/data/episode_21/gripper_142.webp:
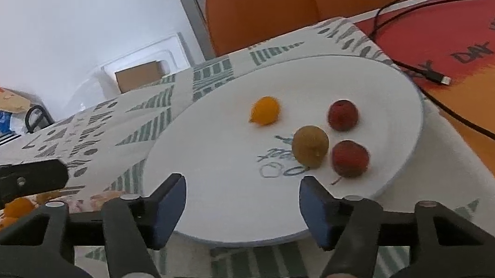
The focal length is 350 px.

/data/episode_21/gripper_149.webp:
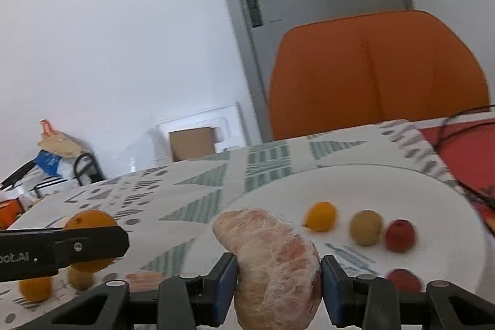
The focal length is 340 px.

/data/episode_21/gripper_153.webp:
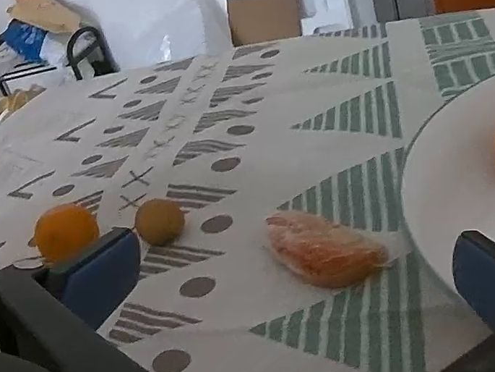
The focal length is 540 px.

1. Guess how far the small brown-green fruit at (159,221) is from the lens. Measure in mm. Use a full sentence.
The distance between the lens and the small brown-green fruit at (159,221) is 285 millimetres.
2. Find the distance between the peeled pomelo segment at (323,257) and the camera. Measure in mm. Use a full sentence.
Along the camera's viewing axis, the peeled pomelo segment at (323,257) is 232 millimetres out.
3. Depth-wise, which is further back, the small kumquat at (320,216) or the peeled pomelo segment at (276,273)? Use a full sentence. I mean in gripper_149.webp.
Measured from the camera, the farther of the small kumquat at (320,216) and the peeled pomelo segment at (276,273) is the small kumquat.
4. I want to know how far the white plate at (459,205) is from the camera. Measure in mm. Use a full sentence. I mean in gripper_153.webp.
The white plate at (459,205) appears at a camera distance of 229 millimetres.
